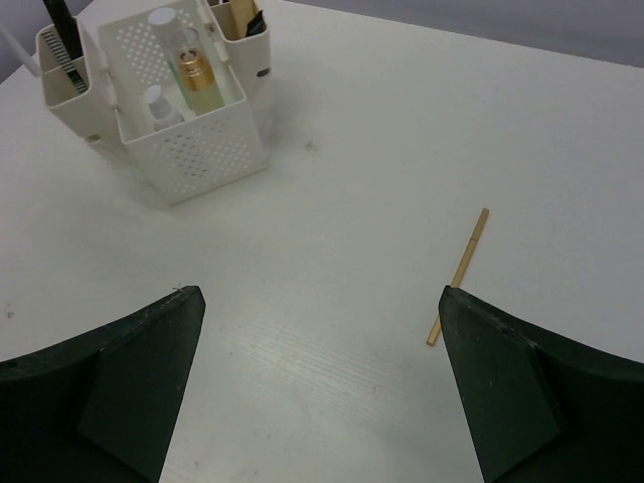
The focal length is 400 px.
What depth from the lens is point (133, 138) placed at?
0.385 m

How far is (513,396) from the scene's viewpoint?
0.298 feet

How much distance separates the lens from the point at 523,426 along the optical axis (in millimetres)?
86

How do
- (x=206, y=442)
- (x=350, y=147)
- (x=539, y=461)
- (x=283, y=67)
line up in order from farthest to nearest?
1. (x=283, y=67)
2. (x=350, y=147)
3. (x=206, y=442)
4. (x=539, y=461)

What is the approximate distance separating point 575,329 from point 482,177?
0.172 m

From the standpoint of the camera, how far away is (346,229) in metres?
0.402

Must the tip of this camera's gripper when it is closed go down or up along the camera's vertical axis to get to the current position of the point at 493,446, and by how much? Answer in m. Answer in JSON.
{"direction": "down", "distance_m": 0.033}

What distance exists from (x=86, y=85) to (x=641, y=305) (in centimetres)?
54.7

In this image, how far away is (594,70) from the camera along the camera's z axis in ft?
1.576

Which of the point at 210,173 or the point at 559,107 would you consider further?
the point at 559,107

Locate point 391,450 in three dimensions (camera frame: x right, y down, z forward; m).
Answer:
(0.057, 0.162, 0.303)

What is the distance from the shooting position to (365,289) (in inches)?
14.55

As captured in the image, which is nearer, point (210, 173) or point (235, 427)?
point (235, 427)

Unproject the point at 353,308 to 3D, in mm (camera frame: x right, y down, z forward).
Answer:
(32, 62, 361)

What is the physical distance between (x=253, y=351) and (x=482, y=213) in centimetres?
25.8

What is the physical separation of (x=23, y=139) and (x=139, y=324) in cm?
54.9

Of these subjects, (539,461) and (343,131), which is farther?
(343,131)

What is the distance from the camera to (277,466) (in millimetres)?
305

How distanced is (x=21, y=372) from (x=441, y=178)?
409 mm

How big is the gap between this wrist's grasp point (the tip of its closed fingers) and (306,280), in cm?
23.1

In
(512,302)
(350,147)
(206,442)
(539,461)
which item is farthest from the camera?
(350,147)

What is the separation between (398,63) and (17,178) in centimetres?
49.8

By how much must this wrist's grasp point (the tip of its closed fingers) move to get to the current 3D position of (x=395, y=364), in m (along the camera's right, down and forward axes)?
(0.065, 0.085, 0.185)

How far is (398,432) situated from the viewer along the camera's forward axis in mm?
309

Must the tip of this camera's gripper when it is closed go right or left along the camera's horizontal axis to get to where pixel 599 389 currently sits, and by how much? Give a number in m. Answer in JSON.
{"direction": "right", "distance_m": 0.045}

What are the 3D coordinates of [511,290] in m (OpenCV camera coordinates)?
(0.175, 0.045, 0.356)

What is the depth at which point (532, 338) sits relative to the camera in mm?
90
